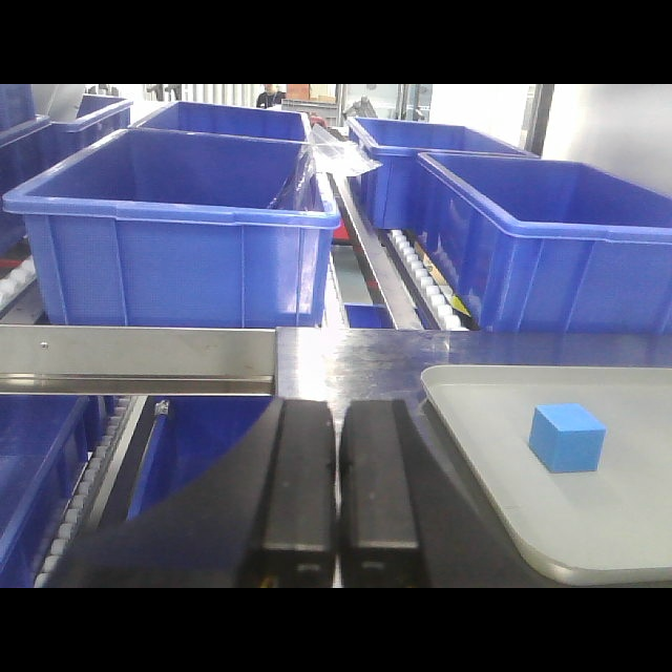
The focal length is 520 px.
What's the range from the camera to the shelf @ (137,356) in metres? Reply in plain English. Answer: 0.622 m.
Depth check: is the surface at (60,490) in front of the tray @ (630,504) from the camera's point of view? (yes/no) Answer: No.
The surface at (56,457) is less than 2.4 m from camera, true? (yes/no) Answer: Yes.
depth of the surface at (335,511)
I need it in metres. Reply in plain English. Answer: 0.083 m.
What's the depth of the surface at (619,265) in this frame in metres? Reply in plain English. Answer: The depth is 0.632 m.
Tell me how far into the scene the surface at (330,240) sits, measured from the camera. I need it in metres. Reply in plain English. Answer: 0.598 m.
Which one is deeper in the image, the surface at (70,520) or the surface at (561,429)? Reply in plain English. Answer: I'd go with the surface at (70,520).
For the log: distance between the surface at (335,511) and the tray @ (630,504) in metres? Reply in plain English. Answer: roughly 0.340 m
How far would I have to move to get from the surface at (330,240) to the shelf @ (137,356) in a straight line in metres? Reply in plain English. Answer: approx 0.269 m
